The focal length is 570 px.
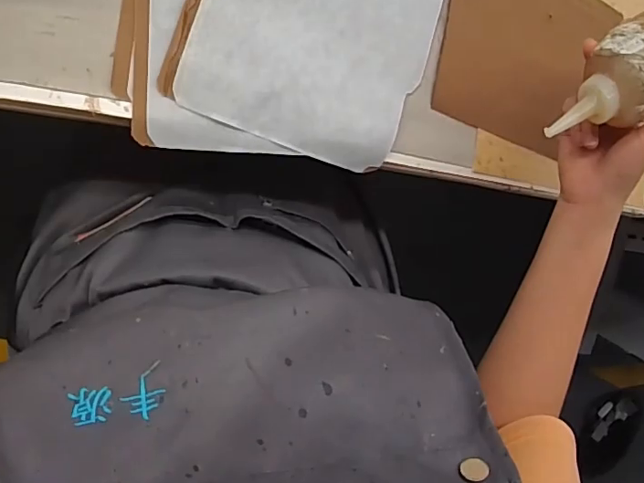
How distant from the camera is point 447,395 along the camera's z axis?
27.5 centimetres

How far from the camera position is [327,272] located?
0.43 m

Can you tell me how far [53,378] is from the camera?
206 millimetres

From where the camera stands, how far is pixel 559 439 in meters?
0.33

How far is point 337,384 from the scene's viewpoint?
0.855ft

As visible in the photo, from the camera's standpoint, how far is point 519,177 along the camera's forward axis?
460 mm

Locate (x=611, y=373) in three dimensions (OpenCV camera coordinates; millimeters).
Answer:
(780, 350, 1296)

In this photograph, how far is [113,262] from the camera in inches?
14.61

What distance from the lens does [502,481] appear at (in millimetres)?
235

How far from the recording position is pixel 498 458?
0.25m
